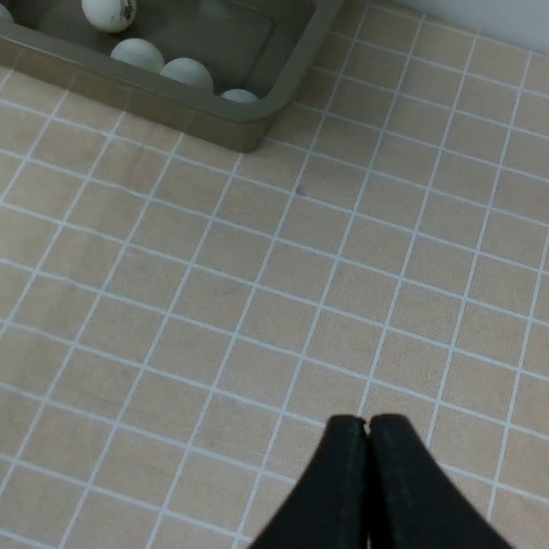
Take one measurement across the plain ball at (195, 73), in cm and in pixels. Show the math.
Physical span ≈ 3.4 cm
Edge pixels: (166, 63), (212, 80)
Span in the image = sqrt((212 - 166)^2 + (80 - 63)^2) = 49 px
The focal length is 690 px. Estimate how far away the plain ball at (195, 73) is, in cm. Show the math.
Distance = focal length * physical span / span in the image = 690 * 3.4 / 49 = 47.9 cm
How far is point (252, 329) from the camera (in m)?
0.47
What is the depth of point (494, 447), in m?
0.45
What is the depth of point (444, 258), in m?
0.51
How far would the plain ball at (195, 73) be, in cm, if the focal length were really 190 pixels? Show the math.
Distance = focal length * physical span / span in the image = 190 * 3.4 / 49 = 13.2 cm
